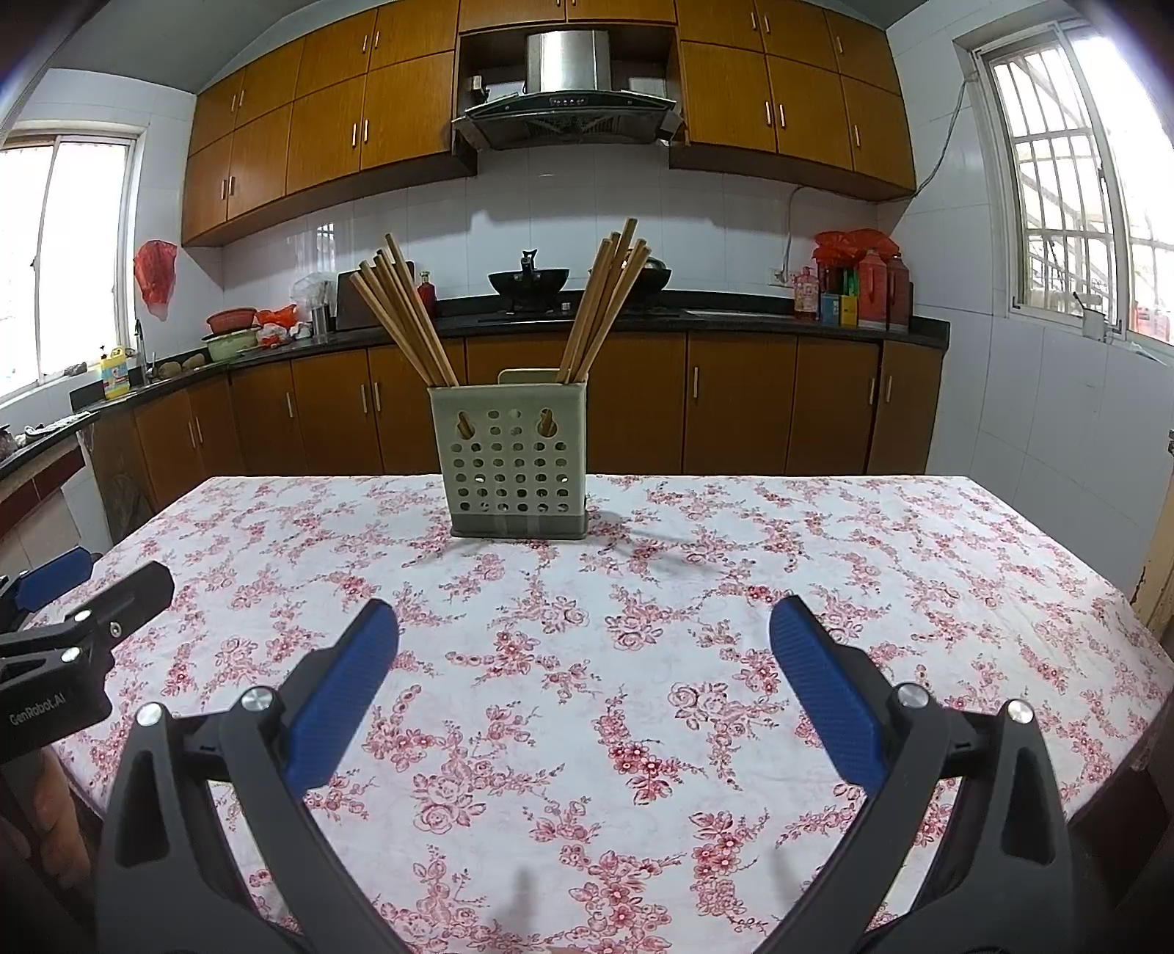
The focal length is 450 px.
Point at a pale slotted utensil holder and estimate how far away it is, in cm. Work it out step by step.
Position in the image: (515, 481)
Endpoints: (507, 370), (508, 537)
Size in pixels = sqrt((508 - 507)^2 + (537 - 370)^2) = 167 px
Real size: about 15.3 cm
Depth = focal length * real size / size in pixels = 450 * 15.3 / 167 = 41.2 cm
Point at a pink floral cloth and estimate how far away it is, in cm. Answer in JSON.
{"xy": [585, 756], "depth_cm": 19.7}
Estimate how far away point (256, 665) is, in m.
0.231
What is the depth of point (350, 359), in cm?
144.3
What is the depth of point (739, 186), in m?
1.667
